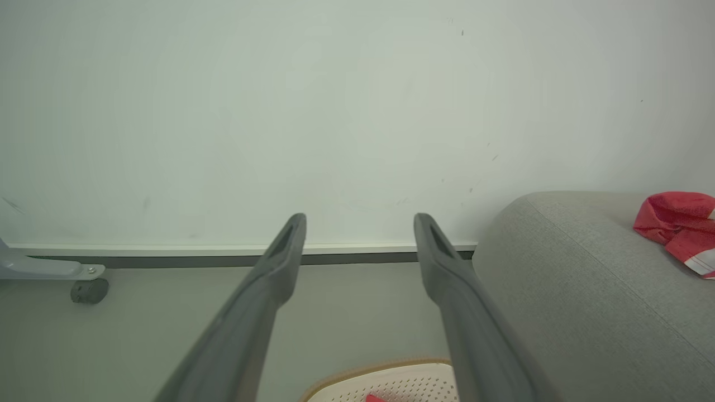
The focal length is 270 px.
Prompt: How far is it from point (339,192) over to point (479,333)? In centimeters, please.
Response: 58.3cm

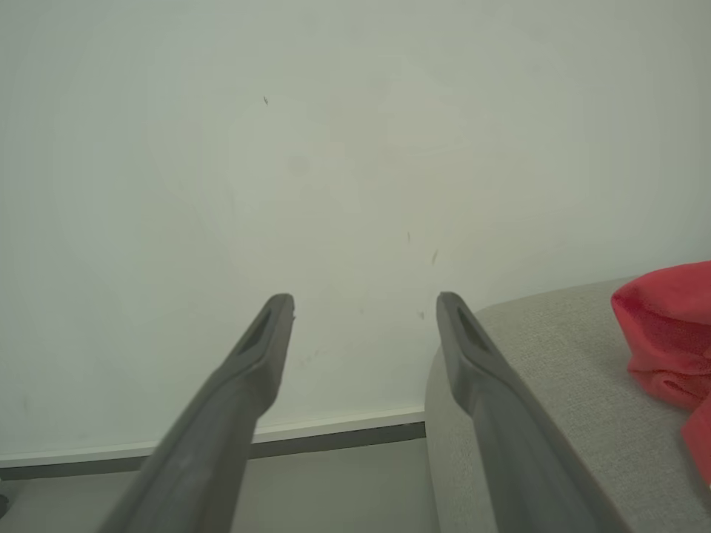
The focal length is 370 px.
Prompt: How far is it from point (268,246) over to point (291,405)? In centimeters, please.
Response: 29.2cm

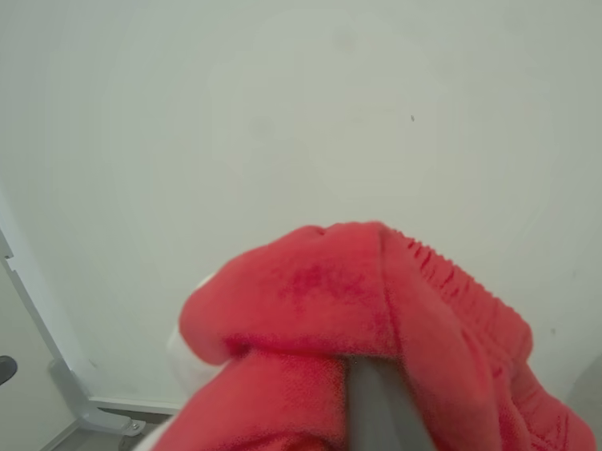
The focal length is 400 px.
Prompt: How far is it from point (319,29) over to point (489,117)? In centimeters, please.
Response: 25.1cm

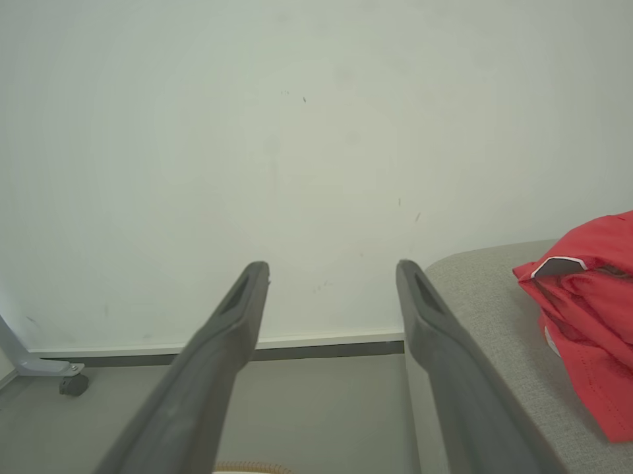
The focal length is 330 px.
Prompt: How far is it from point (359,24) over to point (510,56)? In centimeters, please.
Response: 24.8cm

